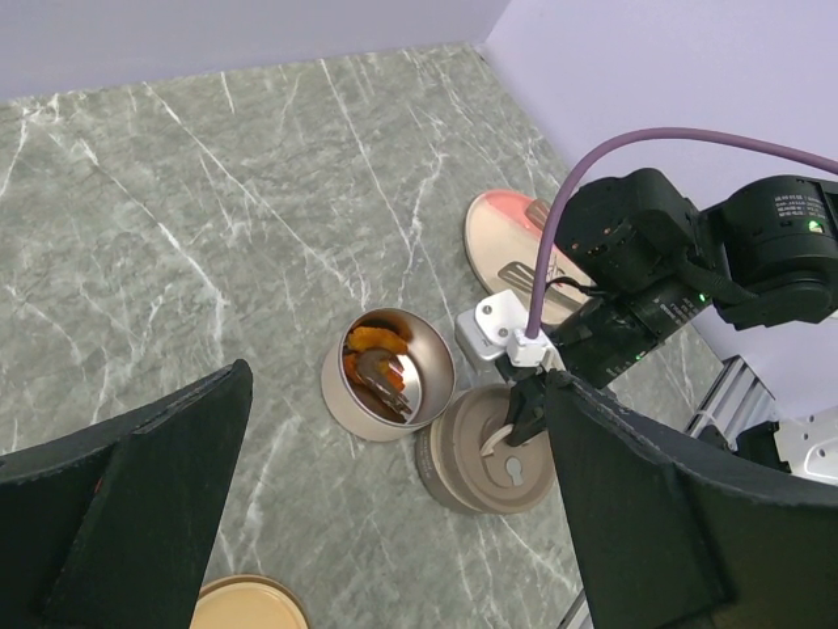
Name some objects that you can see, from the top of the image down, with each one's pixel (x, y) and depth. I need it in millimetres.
1. orange food piece: [363, 338], 491 mm
2. orange food piece: [350, 367], 476 mm

